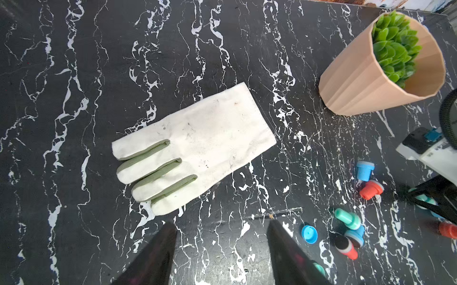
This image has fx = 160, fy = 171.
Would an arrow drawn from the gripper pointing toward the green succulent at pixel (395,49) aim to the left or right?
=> right
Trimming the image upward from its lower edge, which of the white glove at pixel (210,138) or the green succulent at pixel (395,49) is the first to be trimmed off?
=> the white glove
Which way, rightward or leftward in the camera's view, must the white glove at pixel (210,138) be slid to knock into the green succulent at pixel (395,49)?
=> rightward
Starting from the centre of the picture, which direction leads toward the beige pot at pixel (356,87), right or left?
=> right
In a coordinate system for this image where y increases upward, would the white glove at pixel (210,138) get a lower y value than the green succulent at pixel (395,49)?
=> yes
